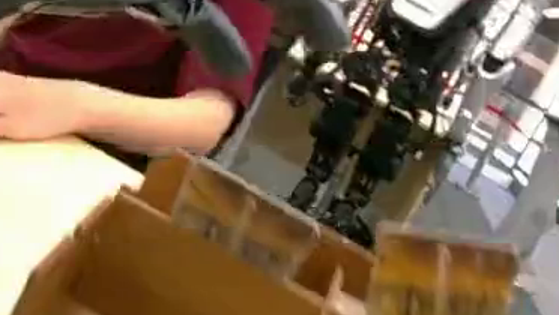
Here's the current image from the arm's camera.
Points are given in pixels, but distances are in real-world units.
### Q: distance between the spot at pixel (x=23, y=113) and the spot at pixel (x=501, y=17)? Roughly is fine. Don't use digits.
one thousand six hundred twelve millimetres

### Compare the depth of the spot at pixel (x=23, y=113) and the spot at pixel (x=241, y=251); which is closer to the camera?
the spot at pixel (x=241, y=251)

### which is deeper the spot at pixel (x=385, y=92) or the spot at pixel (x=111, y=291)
the spot at pixel (x=385, y=92)

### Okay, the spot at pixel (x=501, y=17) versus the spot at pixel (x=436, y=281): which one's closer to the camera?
the spot at pixel (x=436, y=281)

